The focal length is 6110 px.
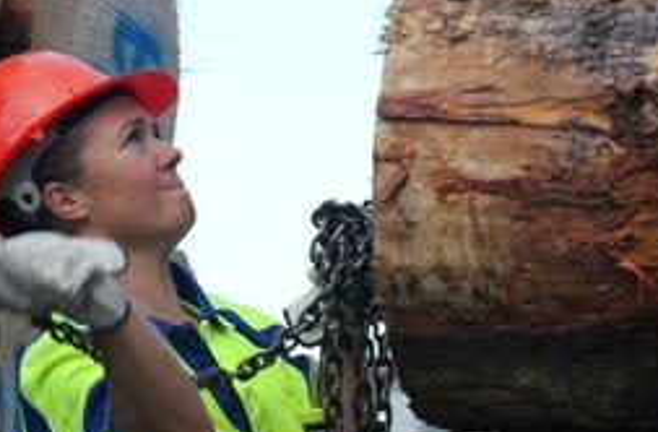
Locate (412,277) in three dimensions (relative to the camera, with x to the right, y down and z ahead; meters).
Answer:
(0.11, 0.08, 7.81)

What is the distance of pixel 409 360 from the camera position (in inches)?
316

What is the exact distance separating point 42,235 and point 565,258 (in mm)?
777

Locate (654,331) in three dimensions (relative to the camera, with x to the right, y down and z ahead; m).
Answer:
(0.42, 0.15, 7.85)

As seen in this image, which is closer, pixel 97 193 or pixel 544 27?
pixel 544 27

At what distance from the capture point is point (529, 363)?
798 cm

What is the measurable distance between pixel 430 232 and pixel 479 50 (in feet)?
0.89

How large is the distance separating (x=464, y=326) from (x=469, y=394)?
21cm

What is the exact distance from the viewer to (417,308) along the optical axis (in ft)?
25.8

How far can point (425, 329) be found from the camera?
790cm

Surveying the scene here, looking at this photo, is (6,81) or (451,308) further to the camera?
(6,81)

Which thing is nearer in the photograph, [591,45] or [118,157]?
[591,45]

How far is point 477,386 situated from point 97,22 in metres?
6.38

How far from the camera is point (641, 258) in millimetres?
7699

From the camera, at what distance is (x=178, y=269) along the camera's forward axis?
9802mm

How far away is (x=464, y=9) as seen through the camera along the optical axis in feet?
26.2

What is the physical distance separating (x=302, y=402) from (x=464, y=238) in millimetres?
1982

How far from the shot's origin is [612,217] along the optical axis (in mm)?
7703

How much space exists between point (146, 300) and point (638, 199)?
5.89 feet

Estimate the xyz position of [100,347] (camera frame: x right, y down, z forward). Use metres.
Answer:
(-0.31, 0.18, 8.31)

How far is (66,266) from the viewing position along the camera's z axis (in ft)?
26.3
